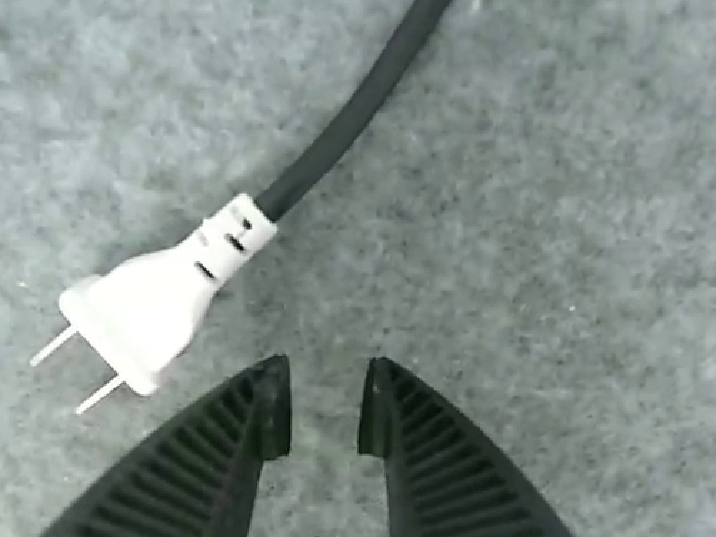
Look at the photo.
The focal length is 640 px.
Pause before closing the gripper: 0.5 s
What's the range from the camera to the loose white plug at (x=147, y=310)? A rough figure will do.
Answer:
12 cm
I need to know which of the point at (x=495, y=497) and the point at (x=80, y=394) is farther from the camera.
Answer:
The point at (x=80, y=394)
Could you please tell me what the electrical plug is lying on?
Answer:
The plug is lying on a speckled grey surface.
Compare the point at (x=119, y=524) with the point at (x=35, y=9): which one is closer to the camera?
Answer:
The point at (x=119, y=524)
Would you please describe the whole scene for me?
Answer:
The photo looks down at a mottled grey surface with a white two-pronged plug lying on it. A dark cable runs from the plug up to the top edge of the photo. Two dark, ridged gripper fingers reach in from the bottom edge.
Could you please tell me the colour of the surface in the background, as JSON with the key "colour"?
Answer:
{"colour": "grey"}
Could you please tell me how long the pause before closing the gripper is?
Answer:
The pause before closing the gripper is 0.5 s.
